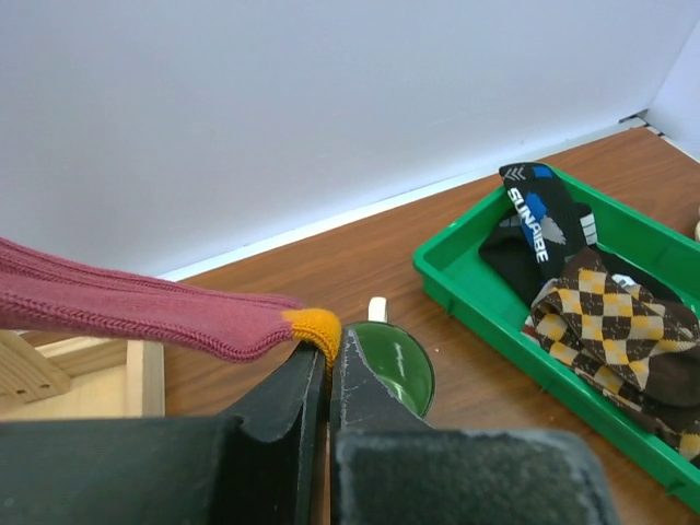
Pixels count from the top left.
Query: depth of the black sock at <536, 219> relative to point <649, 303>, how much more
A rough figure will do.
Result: about 7 cm
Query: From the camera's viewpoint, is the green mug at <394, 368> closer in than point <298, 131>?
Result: yes
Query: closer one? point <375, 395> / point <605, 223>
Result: point <375, 395>
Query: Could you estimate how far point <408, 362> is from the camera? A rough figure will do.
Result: about 35 cm
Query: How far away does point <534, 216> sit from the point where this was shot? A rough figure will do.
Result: about 49 cm
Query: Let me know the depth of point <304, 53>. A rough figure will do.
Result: about 44 cm
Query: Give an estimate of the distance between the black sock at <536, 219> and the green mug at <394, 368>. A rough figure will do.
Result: about 26 cm
